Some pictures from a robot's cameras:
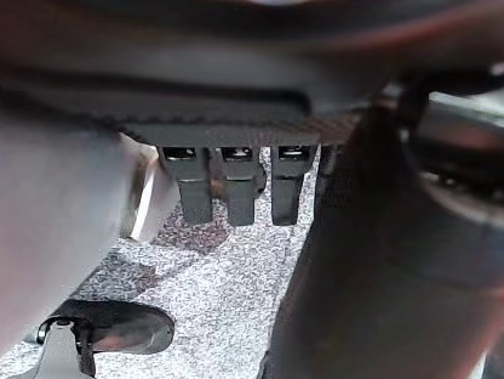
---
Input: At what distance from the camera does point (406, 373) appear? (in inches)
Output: 2.3 inches
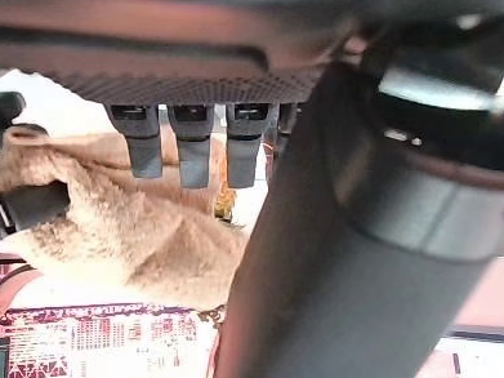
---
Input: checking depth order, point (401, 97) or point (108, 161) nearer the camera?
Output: point (401, 97)
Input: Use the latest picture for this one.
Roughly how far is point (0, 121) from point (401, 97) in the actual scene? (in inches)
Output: 10.1 inches
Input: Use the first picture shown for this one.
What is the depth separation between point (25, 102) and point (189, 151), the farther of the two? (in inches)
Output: 1.8 inches
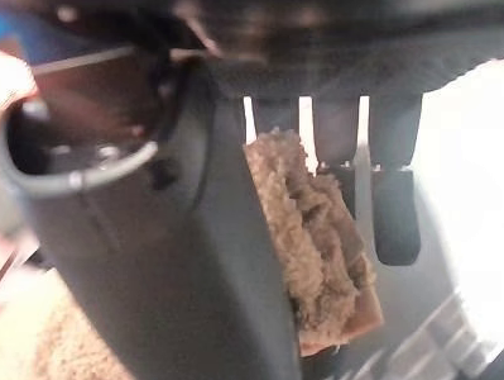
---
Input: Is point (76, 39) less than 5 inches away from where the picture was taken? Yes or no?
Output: yes
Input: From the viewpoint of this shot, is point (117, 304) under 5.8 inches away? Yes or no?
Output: yes
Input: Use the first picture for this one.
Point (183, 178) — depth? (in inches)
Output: 5.3 inches
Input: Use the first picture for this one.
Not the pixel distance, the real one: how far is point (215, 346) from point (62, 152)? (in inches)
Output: 21.4 inches
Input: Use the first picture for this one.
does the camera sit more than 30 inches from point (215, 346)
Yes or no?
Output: no
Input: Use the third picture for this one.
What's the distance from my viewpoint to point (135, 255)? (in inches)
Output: 2.5 inches
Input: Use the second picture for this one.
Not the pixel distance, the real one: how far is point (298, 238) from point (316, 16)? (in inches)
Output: 1.3 inches
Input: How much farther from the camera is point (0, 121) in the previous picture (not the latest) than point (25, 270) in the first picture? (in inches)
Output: 6.2 inches
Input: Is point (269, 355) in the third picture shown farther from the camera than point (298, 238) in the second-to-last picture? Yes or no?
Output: yes
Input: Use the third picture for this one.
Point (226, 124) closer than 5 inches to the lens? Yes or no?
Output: yes
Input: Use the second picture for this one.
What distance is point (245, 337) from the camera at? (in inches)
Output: 3.0 inches
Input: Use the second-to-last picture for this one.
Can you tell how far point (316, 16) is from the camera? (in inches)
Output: 2.2 inches
